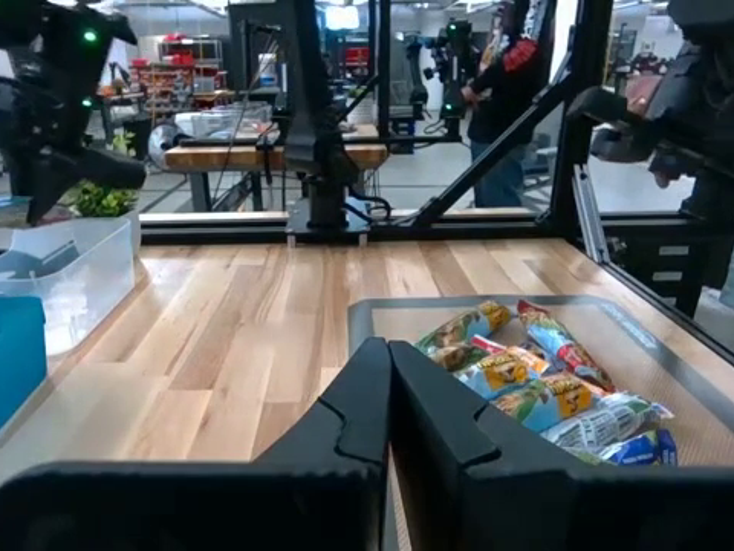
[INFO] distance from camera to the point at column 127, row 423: 14.5 in
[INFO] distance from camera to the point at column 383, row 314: 21.3 in
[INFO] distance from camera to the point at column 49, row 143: 17.1 in
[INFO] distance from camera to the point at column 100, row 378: 16.6 in
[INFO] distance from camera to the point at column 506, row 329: 19.9 in
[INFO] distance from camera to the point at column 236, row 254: 28.5 in
